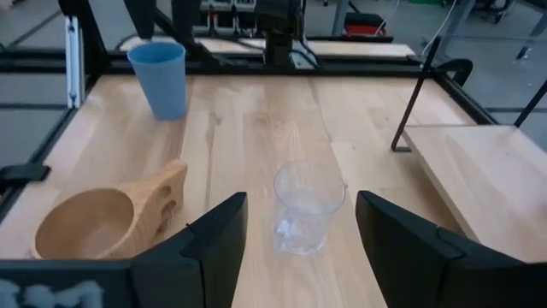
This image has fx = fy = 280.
> Please provide the camera-relative position of the blue cup as an (x, y, z) triple in cm, using the convention x right, y down, z forward.
(-16.0, -12.1, 38.4)
